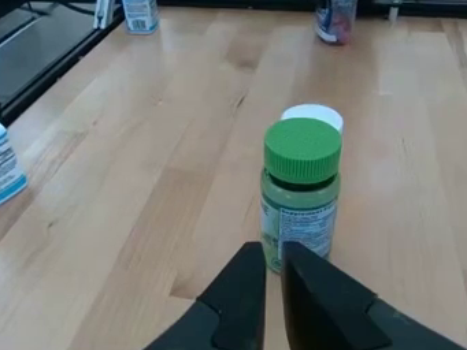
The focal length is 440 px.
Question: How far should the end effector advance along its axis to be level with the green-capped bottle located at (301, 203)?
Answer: About 13.5 cm

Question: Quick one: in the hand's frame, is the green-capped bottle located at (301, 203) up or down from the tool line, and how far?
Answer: Down 4.1 cm

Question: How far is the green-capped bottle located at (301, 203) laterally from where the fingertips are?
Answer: Right 2.5 cm

